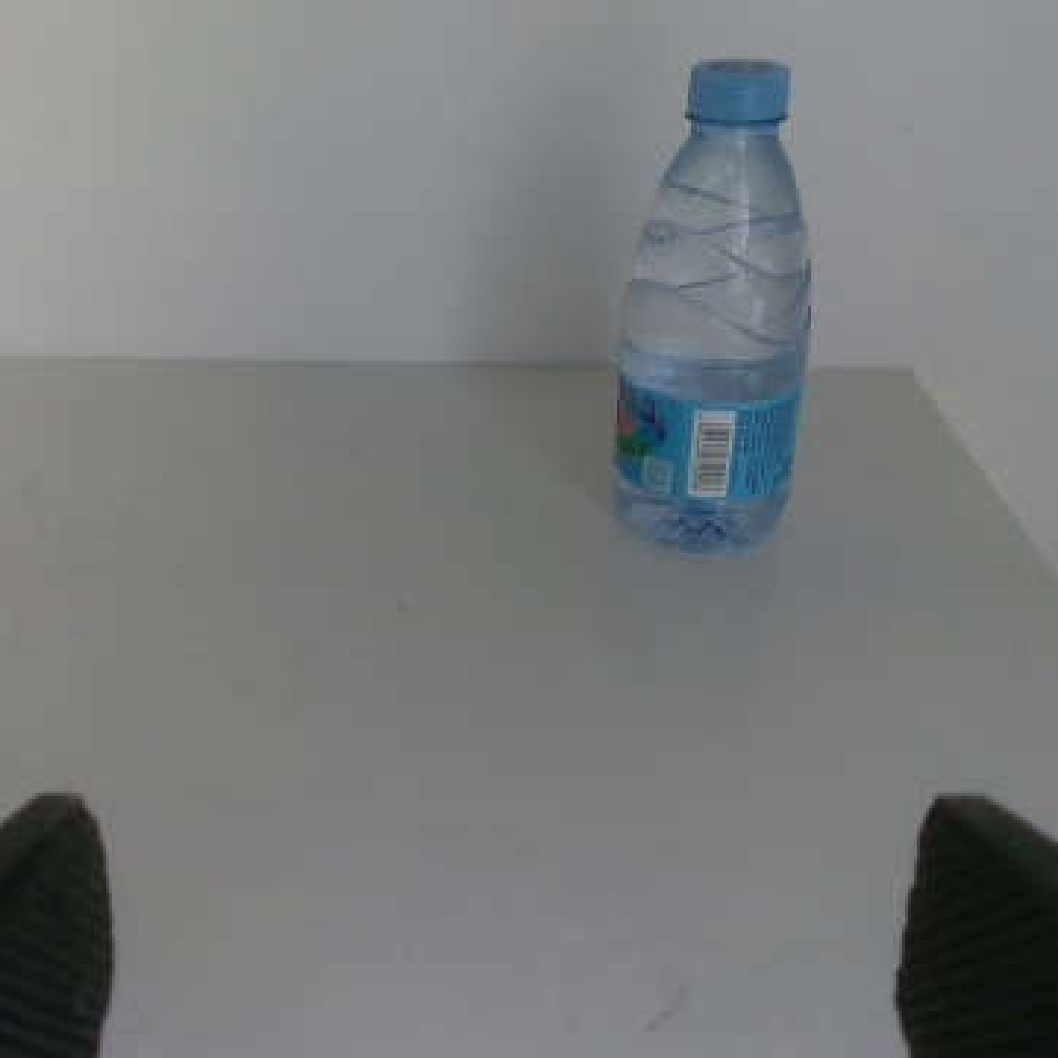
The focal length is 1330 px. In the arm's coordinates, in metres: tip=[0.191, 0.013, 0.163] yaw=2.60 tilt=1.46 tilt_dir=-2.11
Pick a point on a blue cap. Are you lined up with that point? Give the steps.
Blue cap: pixel (742, 86)
Where the gripper would land, going straight down: below the picture
Error right in the picture ≈ 0.085 m
Error up in the picture ≈ 0.342 m
Picture right, in the arm's axes = (cos(yaw), sin(yaw)) = (cos(2.60), sin(2.60)) = (-0.857, 0.516)
Picture up, in the arm's axes = (-sin(yaw), cos(yaw)) = (-0.516, -0.857)
Move = error right * picture right + error up * picture up = 0.085 * (-0.857, 0.516) + 0.342 * (-0.516, -0.857) = (-0.249, -0.249) m
New position = tip + move = (0.191, 0.013) + (-0.249, -0.249) = (-0.058, -0.236) m
Distance to move = sqrt((-0.249)^2 + (-0.249)^2) = 0.352 m
Lined up (within 0.02 m)? 0.352 >= 0.02, so no
